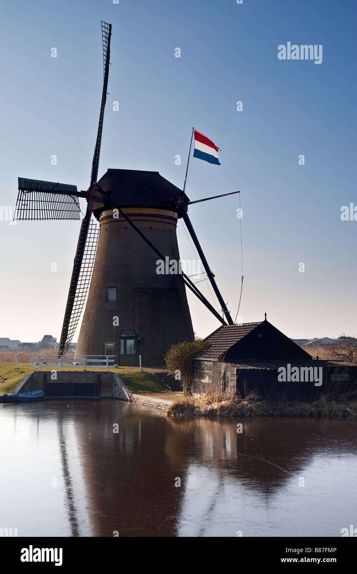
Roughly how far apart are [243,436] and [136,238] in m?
20.0

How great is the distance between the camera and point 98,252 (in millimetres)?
37312

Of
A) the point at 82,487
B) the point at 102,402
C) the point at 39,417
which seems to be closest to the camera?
the point at 82,487

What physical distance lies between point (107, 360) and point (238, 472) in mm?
18065

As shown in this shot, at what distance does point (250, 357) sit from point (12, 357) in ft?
95.9

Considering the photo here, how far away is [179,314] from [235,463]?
74.8 feet

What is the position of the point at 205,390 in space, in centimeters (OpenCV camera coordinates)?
(119, 454, 2608)

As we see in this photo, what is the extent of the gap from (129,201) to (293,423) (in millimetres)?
18868

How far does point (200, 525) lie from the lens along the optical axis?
31.4ft

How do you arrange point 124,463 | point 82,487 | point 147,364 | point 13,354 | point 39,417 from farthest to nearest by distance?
point 13,354
point 147,364
point 39,417
point 124,463
point 82,487

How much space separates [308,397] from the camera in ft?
80.3

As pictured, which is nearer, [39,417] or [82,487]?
[82,487]

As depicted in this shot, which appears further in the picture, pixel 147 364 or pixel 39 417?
pixel 147 364

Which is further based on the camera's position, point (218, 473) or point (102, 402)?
point (102, 402)

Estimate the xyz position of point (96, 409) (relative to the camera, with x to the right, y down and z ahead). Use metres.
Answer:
(-3.60, 5.34, 26.12)

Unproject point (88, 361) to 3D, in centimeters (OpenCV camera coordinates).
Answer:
(-483, 396, 3188)

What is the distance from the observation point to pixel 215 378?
25.4 meters

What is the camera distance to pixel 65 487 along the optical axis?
40.3ft

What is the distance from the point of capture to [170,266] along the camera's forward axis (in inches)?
1459

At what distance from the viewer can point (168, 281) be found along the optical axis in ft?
121

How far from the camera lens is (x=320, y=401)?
78.8 feet

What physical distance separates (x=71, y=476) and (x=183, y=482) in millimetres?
2602
